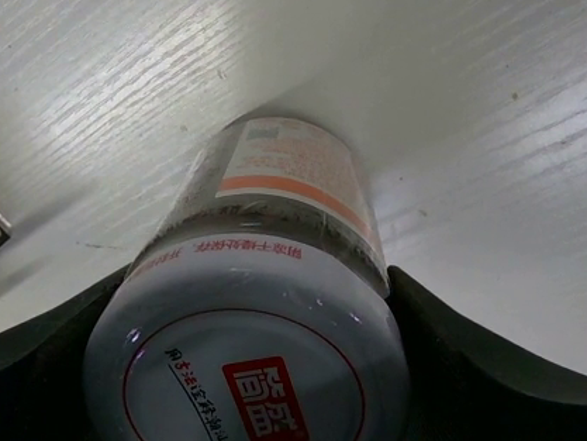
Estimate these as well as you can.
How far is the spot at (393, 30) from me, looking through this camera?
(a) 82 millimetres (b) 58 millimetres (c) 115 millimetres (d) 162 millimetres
d
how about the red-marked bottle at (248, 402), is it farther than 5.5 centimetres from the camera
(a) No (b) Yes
b
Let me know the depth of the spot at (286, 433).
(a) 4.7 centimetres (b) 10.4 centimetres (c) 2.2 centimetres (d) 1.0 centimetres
b
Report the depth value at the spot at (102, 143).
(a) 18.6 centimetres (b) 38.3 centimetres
a
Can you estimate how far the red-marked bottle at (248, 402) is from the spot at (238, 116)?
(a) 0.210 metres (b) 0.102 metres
b
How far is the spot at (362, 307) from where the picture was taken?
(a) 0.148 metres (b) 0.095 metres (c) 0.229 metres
b
